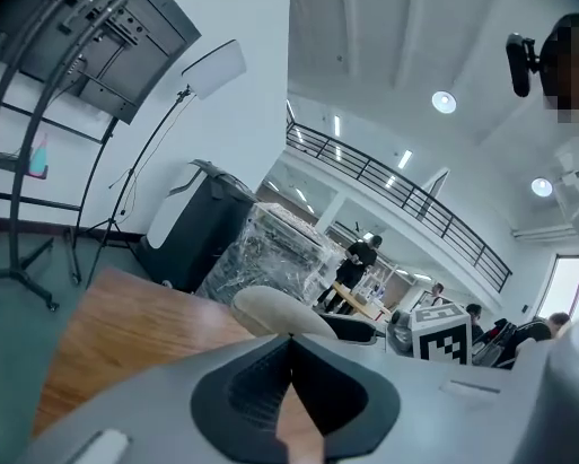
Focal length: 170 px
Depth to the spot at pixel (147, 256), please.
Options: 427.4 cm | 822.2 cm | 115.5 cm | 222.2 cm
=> 115.5 cm
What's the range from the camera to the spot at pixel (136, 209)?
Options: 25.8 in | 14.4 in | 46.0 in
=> 46.0 in
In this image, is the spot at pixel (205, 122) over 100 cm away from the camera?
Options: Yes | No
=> Yes
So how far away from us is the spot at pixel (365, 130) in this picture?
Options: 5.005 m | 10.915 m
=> 5.005 m
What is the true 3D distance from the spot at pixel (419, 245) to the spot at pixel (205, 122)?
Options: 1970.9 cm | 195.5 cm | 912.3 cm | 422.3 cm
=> 422.3 cm
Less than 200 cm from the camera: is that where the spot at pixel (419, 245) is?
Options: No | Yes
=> No
